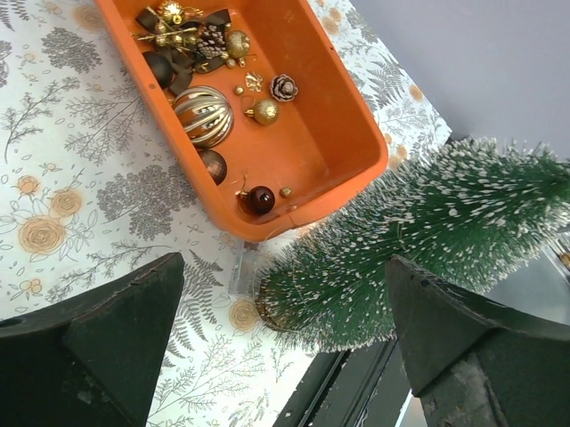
Is the small pinecone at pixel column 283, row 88 too wide for the robot's fingers, which open to 2cm? Yes or no?

Yes

Relative to the orange tray at pixel column 323, row 150, where is the small pinecone at pixel column 283, row 88 along the camera's left/right, up/down and forward/back axes?

6.3cm left, 8.8cm up, 3.0cm back

